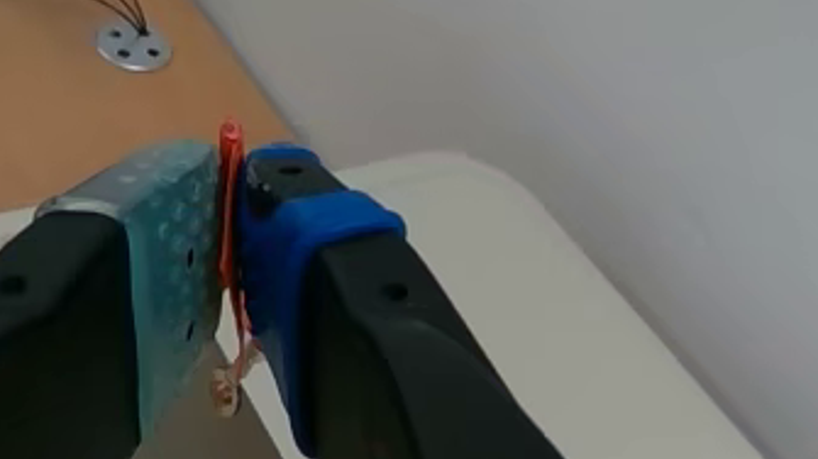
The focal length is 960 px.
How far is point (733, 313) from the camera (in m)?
0.60
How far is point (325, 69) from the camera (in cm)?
87.7
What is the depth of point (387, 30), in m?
0.80
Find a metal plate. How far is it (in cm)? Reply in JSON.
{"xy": [133, 52], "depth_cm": 93.6}
